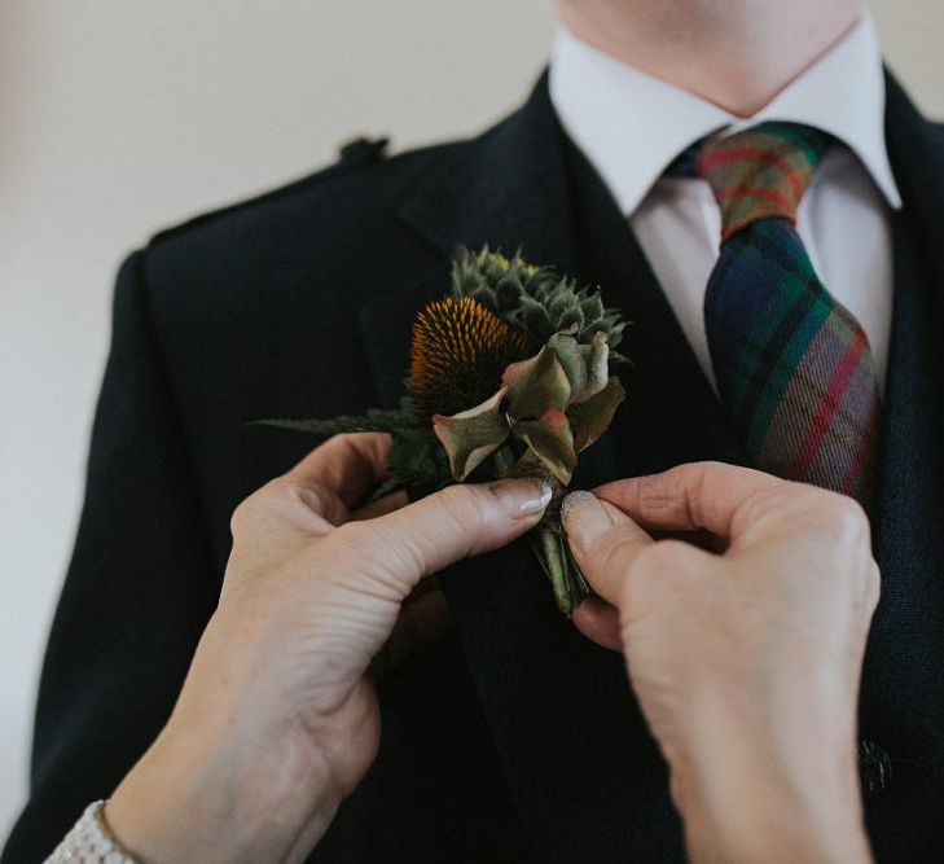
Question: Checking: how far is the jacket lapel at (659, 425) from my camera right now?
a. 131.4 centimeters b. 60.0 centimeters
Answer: b.

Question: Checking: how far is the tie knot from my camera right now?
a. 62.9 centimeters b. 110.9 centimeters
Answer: a.

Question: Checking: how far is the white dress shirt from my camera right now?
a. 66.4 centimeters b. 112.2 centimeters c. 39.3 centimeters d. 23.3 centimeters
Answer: a.

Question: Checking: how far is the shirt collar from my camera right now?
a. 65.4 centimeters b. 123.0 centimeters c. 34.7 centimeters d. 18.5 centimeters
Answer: a.

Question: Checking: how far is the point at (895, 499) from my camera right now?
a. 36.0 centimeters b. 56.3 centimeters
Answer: b.

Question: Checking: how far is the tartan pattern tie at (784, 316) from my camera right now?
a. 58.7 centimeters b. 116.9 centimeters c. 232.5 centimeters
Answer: a.

